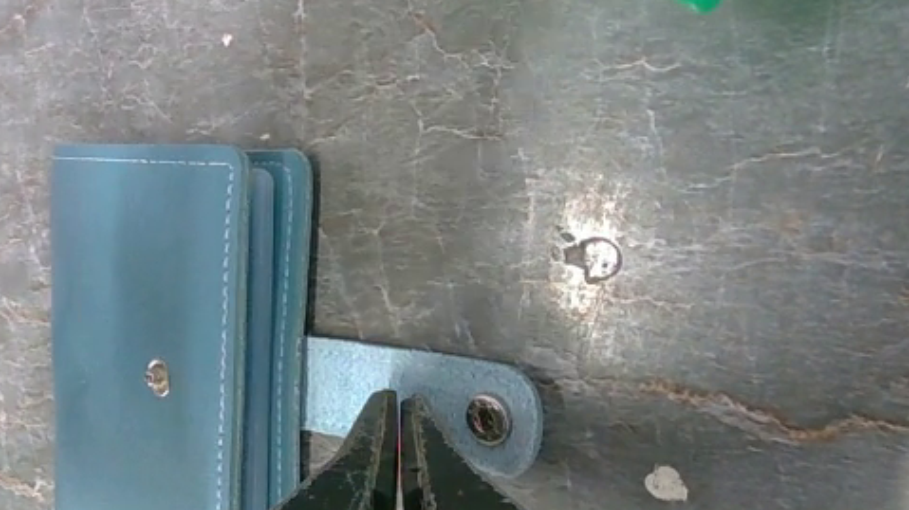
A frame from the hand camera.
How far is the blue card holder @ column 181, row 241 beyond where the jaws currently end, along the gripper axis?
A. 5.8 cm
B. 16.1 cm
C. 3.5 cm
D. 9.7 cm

C

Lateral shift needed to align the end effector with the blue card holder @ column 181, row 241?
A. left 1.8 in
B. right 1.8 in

A

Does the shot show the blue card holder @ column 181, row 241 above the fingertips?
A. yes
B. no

A

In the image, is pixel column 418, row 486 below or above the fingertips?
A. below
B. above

A

